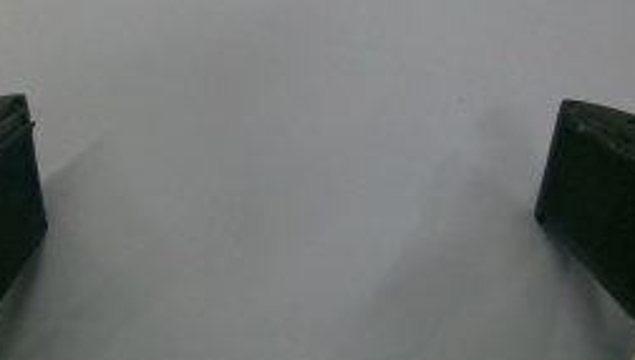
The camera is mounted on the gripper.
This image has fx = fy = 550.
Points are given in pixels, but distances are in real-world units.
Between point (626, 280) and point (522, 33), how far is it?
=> about 68 millimeters
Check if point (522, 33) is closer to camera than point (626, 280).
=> no
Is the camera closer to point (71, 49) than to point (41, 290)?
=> no
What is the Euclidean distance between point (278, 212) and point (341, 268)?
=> about 15 millimeters
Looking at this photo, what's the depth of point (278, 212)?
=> about 102 millimeters
